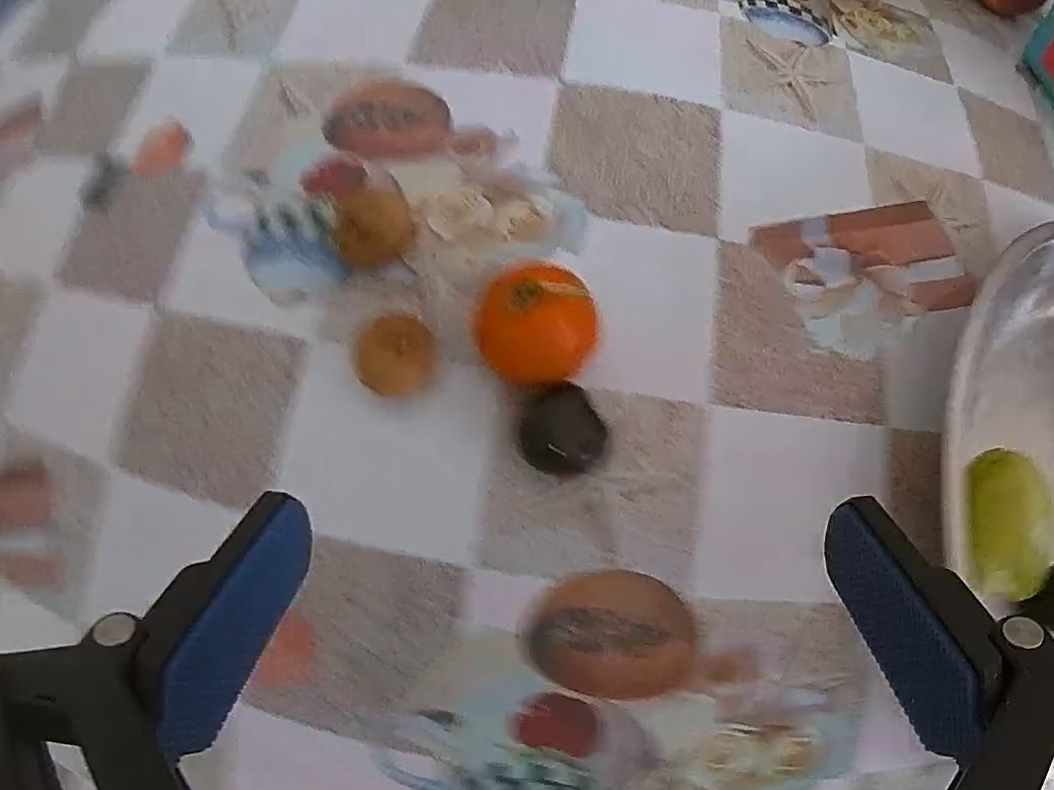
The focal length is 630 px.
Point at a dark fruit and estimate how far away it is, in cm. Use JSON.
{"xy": [560, 431], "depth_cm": 16.9}
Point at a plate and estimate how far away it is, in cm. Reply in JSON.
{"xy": [1050, 310], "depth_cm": 21.1}
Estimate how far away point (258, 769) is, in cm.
13.7
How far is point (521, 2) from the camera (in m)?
0.257
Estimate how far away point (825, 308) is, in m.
0.209
